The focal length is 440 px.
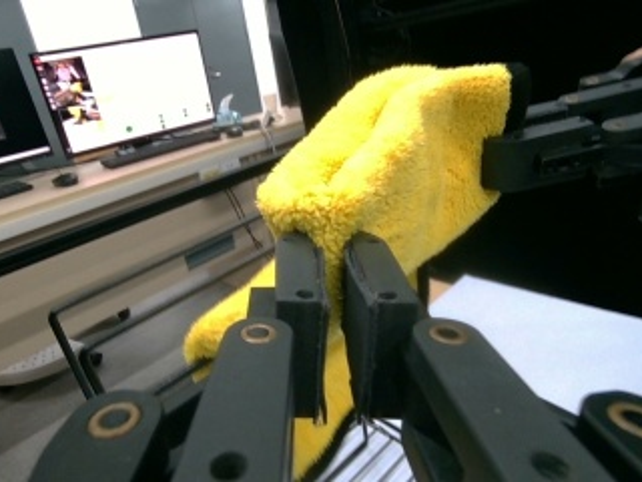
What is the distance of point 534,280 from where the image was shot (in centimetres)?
113.9

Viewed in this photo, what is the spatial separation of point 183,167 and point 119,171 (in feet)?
0.68

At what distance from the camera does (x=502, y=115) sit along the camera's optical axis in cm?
18.2

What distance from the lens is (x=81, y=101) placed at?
1482mm

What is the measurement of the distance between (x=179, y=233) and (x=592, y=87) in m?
1.43

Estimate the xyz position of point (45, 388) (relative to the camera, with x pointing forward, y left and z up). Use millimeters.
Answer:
(1576, 1059, -567)

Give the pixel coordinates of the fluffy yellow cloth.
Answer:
(390, 171)

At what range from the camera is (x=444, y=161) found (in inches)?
7.13

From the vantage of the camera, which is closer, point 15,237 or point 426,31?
point 15,237

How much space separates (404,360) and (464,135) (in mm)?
142

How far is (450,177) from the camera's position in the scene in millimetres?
187

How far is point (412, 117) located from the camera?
0.15 metres

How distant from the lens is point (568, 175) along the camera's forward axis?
0.611 feet

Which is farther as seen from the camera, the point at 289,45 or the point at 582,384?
the point at 289,45

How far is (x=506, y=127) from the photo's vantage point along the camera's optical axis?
0.19m

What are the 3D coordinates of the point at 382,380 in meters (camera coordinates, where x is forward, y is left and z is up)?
(0.068, -0.009, -0.022)

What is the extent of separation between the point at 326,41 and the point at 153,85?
0.71 meters

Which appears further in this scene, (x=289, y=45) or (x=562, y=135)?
(x=289, y=45)
